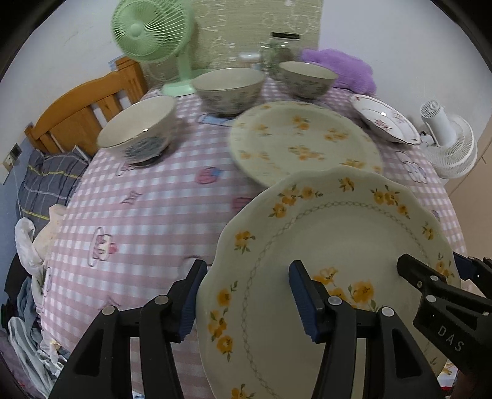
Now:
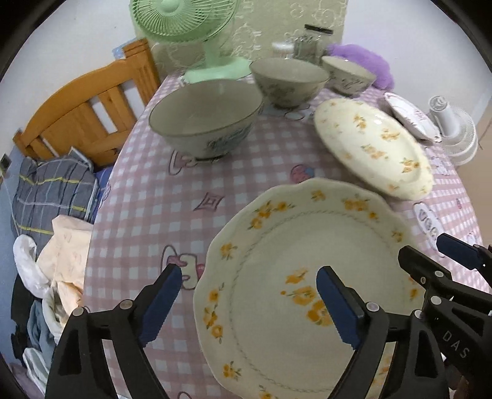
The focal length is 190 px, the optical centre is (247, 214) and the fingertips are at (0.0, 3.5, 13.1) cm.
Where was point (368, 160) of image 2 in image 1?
[292, 161]
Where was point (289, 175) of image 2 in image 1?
[196, 177]
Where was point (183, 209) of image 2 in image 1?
[114, 202]
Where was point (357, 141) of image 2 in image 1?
[287, 143]
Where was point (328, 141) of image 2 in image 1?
[233, 144]
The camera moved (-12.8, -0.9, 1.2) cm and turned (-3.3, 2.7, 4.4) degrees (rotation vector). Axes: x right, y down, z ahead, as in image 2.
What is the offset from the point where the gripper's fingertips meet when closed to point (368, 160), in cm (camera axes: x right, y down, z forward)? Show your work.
Match in image 1: (292, 161)
Lens distortion: too large to triangulate
Depth by eye ≈ 21.7 cm
Right of the camera ≈ 16.8 cm
Down from the camera ≈ -7.6 cm
From the fingertips = (right, down, depth) - fingertips = (16.8, -7.6, 21.7) - (0.0, 3.5, 13.1) = (16.8, -11.1, 8.6) cm
If I closed now, would that point be between the fingertips? no
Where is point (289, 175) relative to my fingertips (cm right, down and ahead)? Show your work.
Match in image 1: (196, 177)
Lens distortion: small
Corrected for the turn = (196, 177) rotated by (3.3, -2.7, -4.4) degrees = (182, 169)
Shift in x = 182 - 289 = -107 px
Pixels from centre = 182 - 247 = -65 px
Depth = (focal length * move right - pixels from centre * move ahead) / shift = (190 * (-12.8) - (-65) * 1.2) / (-107) = (-2432 - (-78)) / (-107) = -2354 / (-107) = 22.0 cm
Right of the camera ≈ 5.0 cm
Down from the camera ≈ -4.7 cm
From the fingertips = (right, down, depth) - fingertips = (5.0, -4.7, 22.0) - (0.0, 3.5, 13.1) = (5.0, -8.2, 8.9) cm
If I closed now, would that point be between the fingertips? no
